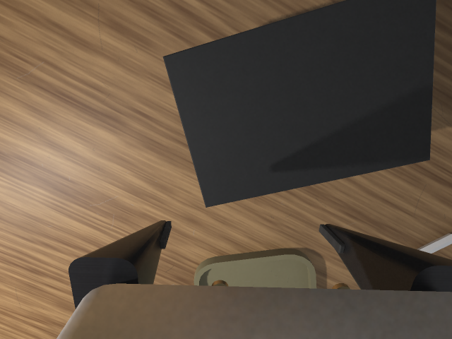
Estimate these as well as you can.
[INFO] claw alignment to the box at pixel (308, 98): right: 43 millimeters; up: 67 millimeters
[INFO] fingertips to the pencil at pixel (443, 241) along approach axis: 89 millimeters
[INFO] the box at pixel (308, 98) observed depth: 135 millimeters
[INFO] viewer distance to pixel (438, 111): 188 millimeters
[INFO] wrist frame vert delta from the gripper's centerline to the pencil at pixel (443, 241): down: 68 millimeters
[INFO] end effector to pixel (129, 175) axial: 105 millimeters
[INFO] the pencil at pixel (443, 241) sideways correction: right: 217 millimeters
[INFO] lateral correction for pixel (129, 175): left
